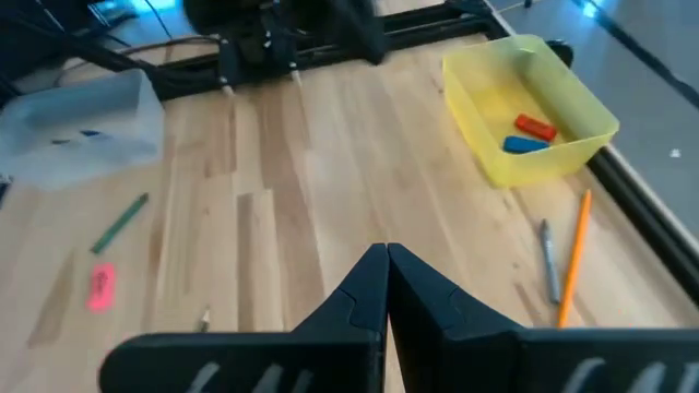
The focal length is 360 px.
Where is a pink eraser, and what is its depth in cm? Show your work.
Location: (101, 300)
Opposite edges: (99, 311), (105, 263)
Size in pixels = √((105 − 99)² + (311 − 263)²) = 48 px
Physical size ≈ 5.3 cm
Distance from the camera = focal length × physical size ÷ size in pixels = 360 × 5.3 ÷ 48 = 39.8 cm
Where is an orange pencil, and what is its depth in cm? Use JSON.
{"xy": [576, 257], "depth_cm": 34.4}
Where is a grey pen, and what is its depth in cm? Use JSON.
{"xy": [544, 233], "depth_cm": 36.5}
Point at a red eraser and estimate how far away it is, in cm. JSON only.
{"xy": [537, 129], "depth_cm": 43.5}
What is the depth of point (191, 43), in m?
0.648
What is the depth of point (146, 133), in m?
0.472
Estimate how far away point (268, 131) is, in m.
0.495
